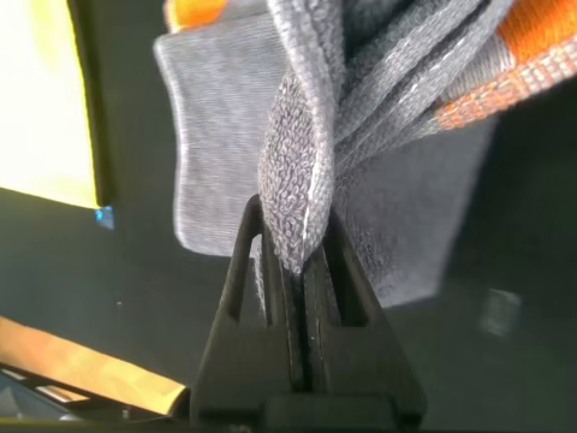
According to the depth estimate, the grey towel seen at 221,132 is 0.265 m from the camera.
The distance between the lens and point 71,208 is 0.364 m.
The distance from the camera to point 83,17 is 0.283 m.
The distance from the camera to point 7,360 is 2.039 m.
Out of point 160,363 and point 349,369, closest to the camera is point 349,369.
